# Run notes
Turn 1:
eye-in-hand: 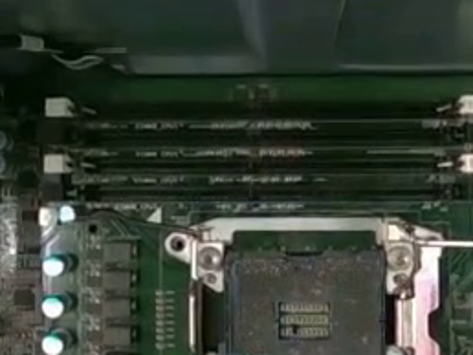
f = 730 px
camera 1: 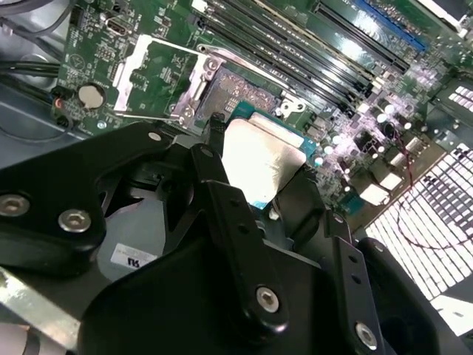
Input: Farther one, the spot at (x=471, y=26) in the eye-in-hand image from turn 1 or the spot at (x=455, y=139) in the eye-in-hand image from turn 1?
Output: That's the spot at (x=455, y=139) in the eye-in-hand image from turn 1.
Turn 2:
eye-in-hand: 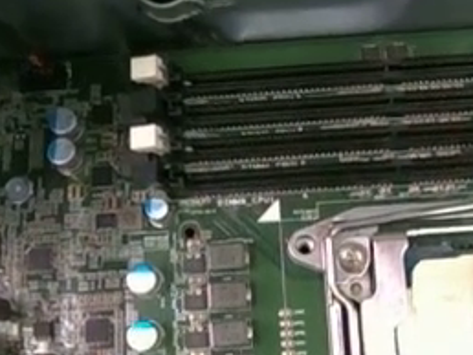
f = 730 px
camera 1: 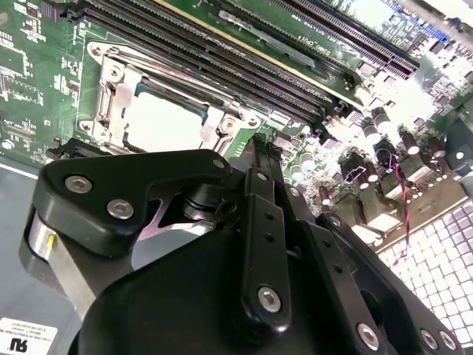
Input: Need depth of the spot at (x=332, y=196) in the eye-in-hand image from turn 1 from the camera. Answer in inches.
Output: Roughly 10.6 inches.
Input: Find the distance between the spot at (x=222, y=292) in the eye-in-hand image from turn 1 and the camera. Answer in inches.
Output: Somewhere near 10.6 inches.
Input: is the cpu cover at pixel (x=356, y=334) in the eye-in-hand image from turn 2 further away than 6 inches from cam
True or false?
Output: True.
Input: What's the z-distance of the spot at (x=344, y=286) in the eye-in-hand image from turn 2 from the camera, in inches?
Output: Around 7.7 inches.
